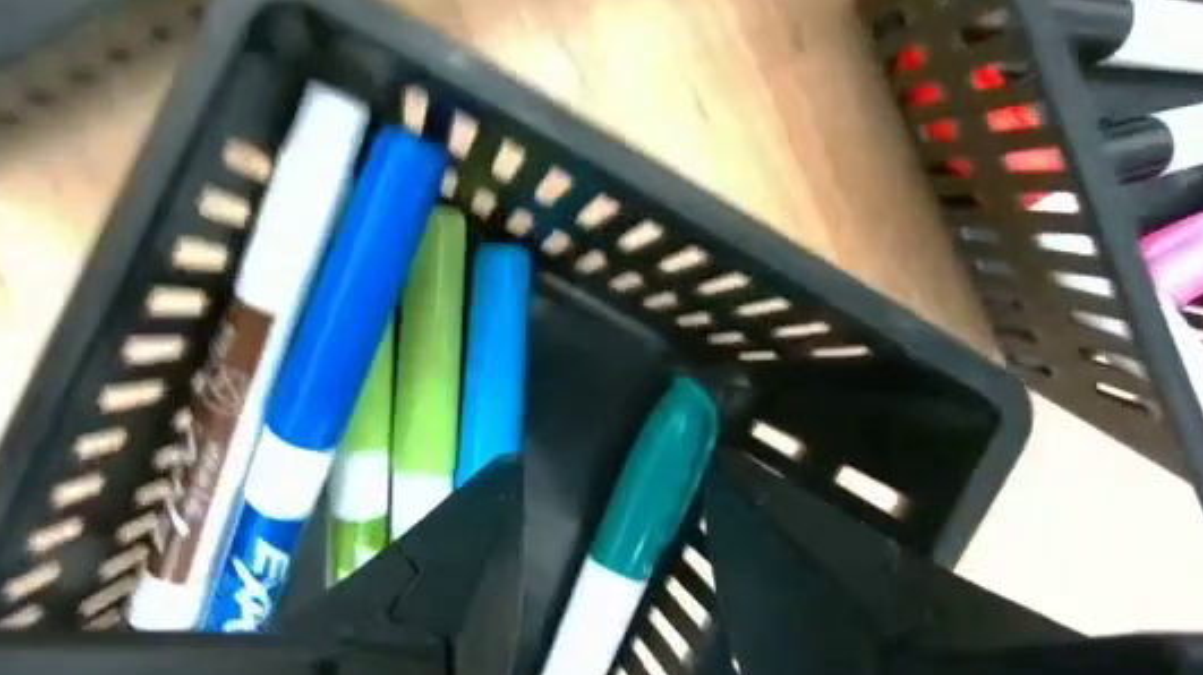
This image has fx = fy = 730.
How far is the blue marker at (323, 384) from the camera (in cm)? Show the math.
True span ~ 1.2 cm
Opposite edges: (278, 367), (356, 397)
Span in the image = sqrt((356 - 278)**2 + (397 - 367)**2) = 84 px
Depth = focal length * true span / span in the image = 730 * 1.2 / 84 = 10.4 cm
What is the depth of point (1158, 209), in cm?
14.2
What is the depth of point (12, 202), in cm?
12.5
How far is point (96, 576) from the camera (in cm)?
10.7
